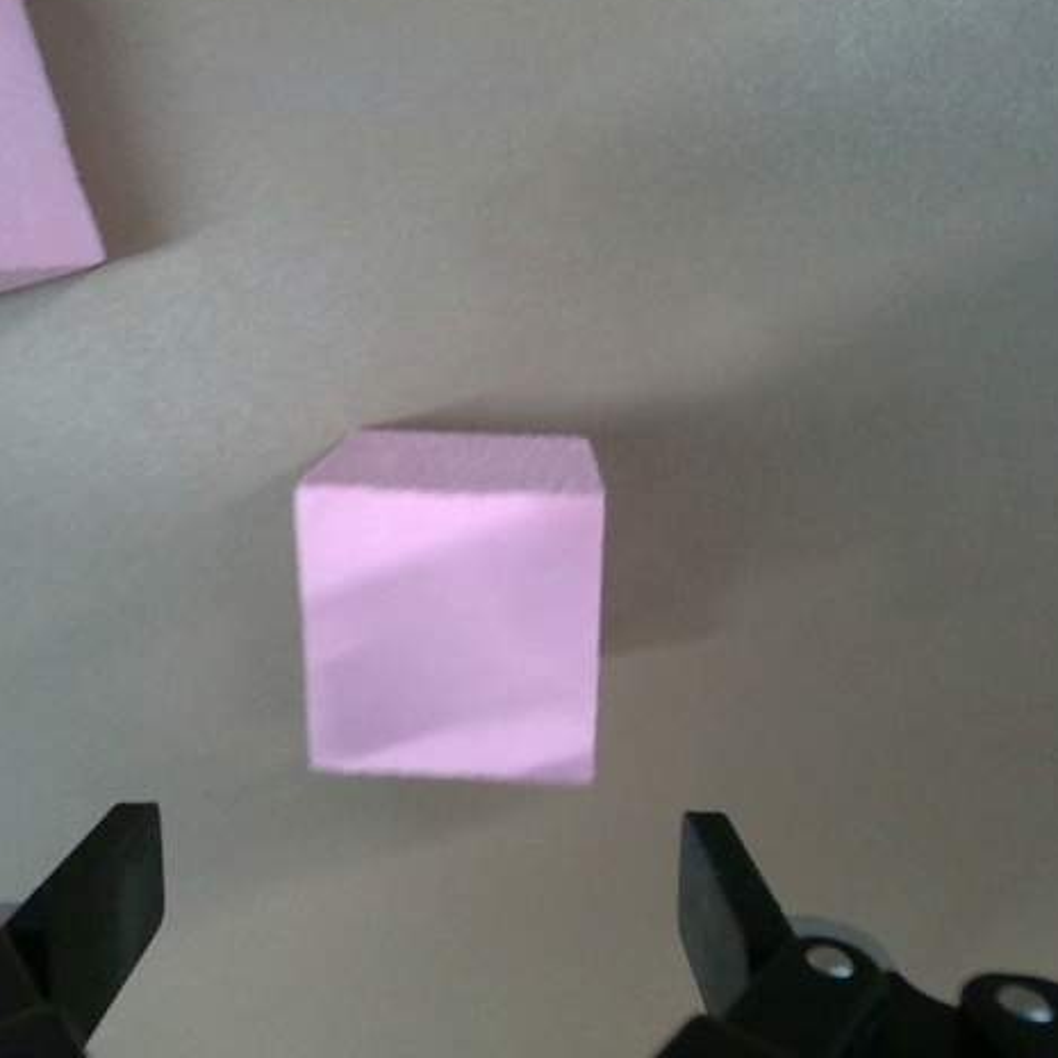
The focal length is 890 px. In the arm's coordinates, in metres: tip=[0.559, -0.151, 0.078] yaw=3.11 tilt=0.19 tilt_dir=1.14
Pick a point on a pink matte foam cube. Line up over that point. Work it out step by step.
Pink matte foam cube: pixel (449, 544)
Going straight down, the gripper lands at: (437, 787)
Offset right in the picture ≈ 0.004 m
Offset up in the picture ≈ 0.053 m
Picture right, in the arm's axes = (cos(yaw), sin(yaw)) = (cos(3.11), sin(3.11)) = (-1.000, 0.032)
Picture up, in the arm's axes = (-sin(yaw), cos(yaw)) = (-0.032, -1.000)
Move = offset right × picture right + offset up × picture up = 0.004 × (-1.000, 0.032) + 0.053 × (-0.032, -1.000) = (-0.006, -0.053) m
Goal = tip + move = (0.559, -0.151) + (-0.006, -0.053) = (0.553, -0.204) m
Distance to move = √((-0.006)² + (-0.053)²) = 0.053 m
Lined up already (within 0.02 m)? 0.053 ≥ 0.02, so no
